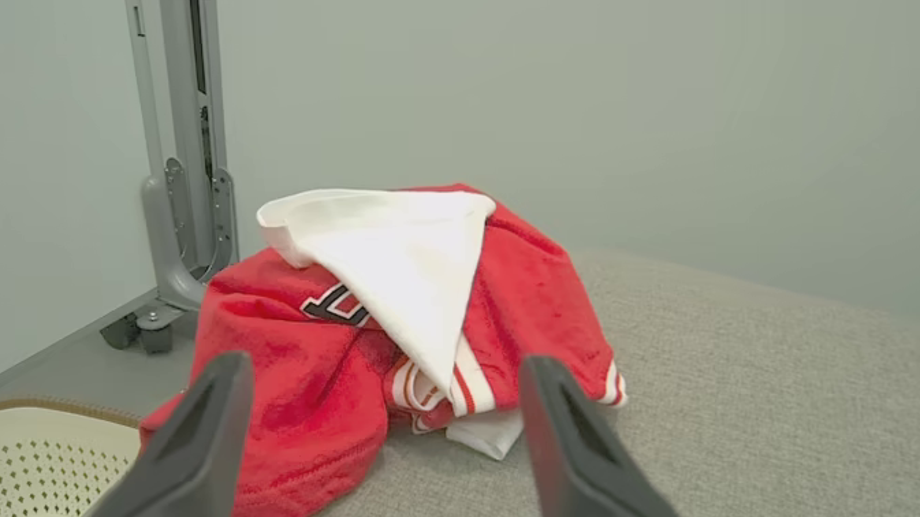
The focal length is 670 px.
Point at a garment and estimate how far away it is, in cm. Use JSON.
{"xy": [398, 297], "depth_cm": 29.5}
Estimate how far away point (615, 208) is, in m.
0.78
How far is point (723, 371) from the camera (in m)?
0.36
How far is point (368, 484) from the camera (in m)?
0.29
